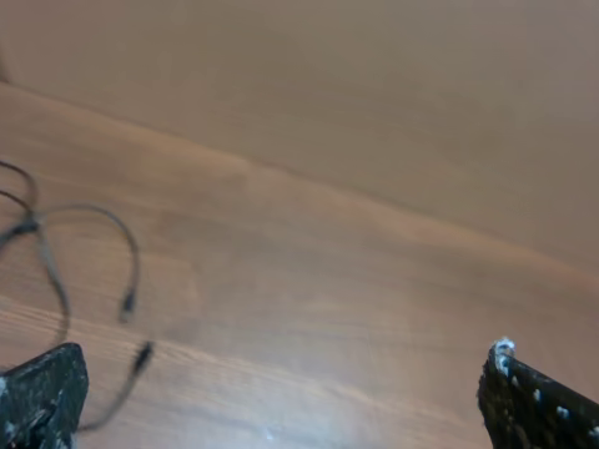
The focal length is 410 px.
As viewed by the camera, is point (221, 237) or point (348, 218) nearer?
point (221, 237)

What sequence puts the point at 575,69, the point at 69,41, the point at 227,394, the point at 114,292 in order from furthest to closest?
the point at 69,41 > the point at 575,69 > the point at 114,292 > the point at 227,394

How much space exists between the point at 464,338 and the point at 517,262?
0.244 meters

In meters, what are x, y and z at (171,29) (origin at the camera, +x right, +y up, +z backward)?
(-0.192, 0.294, -0.601)

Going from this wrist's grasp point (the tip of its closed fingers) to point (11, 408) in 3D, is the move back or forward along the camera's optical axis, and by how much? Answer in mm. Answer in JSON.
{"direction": "back", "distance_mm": 26}

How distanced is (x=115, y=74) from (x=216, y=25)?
0.207 metres

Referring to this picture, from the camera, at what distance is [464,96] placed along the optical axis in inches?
24.55

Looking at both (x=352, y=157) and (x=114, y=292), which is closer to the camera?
(x=114, y=292)

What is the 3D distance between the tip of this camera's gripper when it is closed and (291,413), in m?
0.461

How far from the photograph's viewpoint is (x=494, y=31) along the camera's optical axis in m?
0.549

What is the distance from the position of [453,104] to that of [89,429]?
65.7 cm

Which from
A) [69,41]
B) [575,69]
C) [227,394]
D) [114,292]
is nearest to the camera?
[227,394]

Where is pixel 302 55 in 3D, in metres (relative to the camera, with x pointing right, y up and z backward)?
(0.004, 0.254, -0.608)

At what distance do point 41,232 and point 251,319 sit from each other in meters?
0.319

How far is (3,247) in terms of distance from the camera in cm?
52.6

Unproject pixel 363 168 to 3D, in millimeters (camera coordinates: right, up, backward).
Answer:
(118, 102, -750)

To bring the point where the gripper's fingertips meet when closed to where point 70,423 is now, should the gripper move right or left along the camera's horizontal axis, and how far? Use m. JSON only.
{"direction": "left", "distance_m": 0.047}

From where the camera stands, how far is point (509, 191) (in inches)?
29.43

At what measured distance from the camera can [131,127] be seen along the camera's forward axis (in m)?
0.723

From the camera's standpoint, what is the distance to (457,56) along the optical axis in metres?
0.580

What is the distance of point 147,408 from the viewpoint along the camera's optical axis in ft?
1.523

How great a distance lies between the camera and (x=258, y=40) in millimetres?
598

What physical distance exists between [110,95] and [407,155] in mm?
532

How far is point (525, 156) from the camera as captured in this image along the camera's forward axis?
0.687m

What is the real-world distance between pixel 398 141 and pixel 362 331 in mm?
323

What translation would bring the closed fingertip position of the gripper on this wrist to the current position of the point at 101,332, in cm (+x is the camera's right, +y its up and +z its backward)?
(-24.5, -10.1, -40.4)
